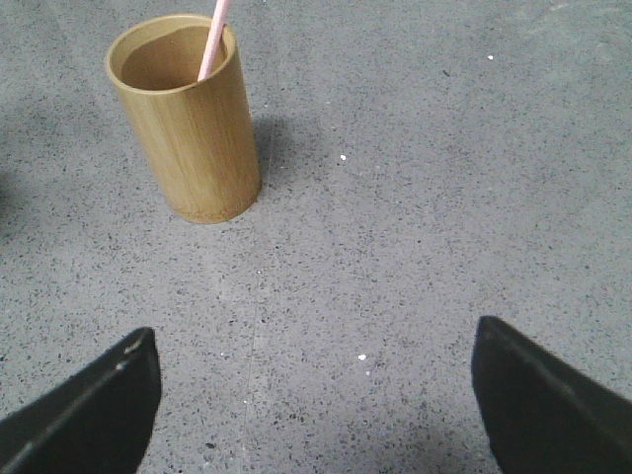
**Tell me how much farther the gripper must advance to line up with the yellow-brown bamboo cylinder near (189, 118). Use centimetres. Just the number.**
20.0

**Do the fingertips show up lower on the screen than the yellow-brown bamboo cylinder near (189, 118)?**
yes

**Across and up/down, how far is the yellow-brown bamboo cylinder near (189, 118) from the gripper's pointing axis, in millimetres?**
left by 79, up by 28

